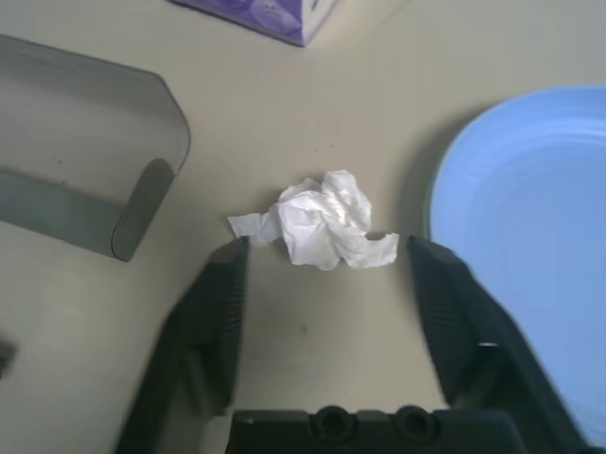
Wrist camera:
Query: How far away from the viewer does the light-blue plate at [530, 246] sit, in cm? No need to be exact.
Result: 19 cm
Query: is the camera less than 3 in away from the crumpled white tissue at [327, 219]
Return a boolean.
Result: False
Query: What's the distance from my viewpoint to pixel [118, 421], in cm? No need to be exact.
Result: 17 cm
